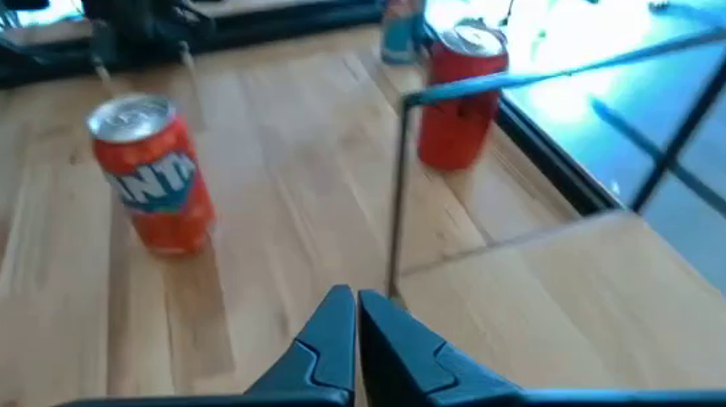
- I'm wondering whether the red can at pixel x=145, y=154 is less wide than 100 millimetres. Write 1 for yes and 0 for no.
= 1
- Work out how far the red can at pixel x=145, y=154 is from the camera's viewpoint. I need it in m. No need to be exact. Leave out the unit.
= 0.28
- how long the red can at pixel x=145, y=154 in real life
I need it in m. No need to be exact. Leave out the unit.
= 0.12
